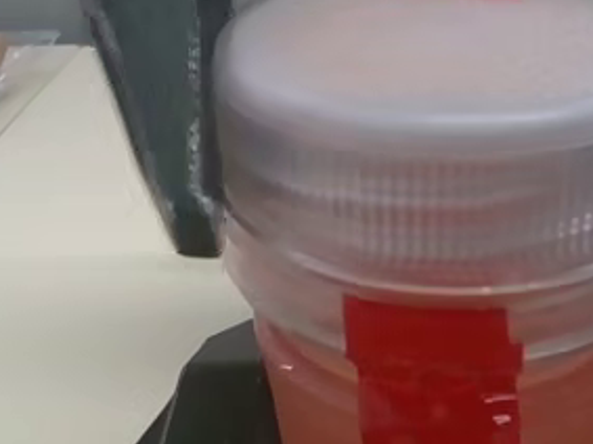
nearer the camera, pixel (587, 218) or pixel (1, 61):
pixel (587, 218)
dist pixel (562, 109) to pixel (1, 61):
0.549 metres
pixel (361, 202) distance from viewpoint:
0.052 metres
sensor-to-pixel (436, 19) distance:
0.063 metres
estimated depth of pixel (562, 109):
0.050 metres
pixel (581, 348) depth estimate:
0.056 metres
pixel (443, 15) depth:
0.063 metres
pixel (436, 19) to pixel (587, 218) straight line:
0.020 metres
